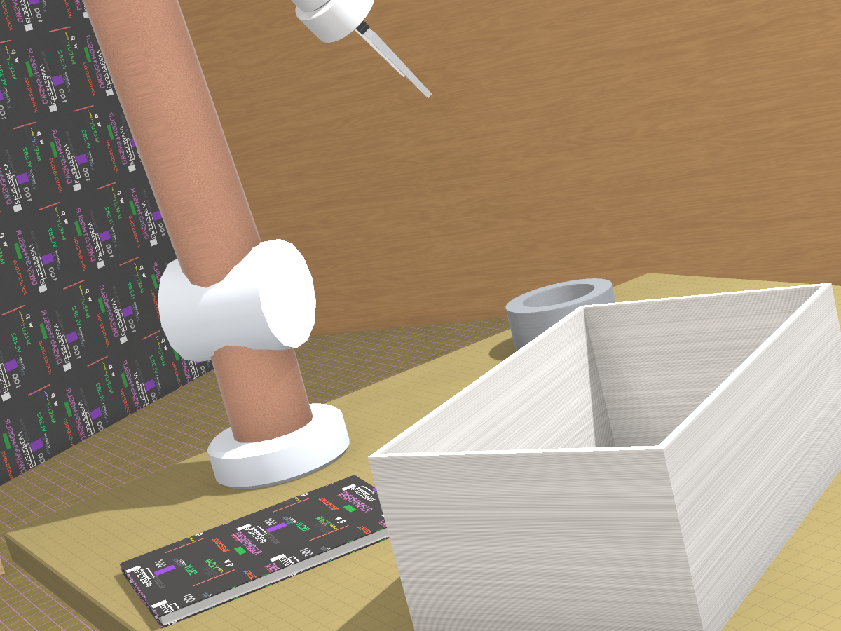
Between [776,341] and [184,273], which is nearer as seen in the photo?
[776,341]

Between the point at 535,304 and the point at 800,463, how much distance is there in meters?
0.613

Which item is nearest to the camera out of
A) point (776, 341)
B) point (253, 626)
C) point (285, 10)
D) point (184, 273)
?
point (776, 341)

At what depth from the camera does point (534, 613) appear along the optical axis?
2.855 feet

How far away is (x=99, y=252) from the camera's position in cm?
486.2

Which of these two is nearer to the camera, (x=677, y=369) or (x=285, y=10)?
(x=677, y=369)

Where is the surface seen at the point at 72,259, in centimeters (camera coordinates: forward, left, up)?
(476.4, 113.6, 18.4)

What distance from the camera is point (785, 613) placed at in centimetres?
82.9

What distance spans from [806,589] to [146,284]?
4349 millimetres

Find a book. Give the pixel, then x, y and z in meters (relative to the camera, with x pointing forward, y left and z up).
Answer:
(257, 550), at (1.112, 0.124, -0.179)

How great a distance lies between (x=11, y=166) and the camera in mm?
4588

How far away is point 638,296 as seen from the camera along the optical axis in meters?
1.617

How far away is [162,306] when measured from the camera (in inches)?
50.79

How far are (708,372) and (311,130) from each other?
4.118 meters

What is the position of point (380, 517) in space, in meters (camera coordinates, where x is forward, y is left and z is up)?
(1.115, 0.031, -0.154)

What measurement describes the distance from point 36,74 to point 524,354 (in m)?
3.958

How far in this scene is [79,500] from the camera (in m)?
4.098

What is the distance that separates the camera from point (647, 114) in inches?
174.17
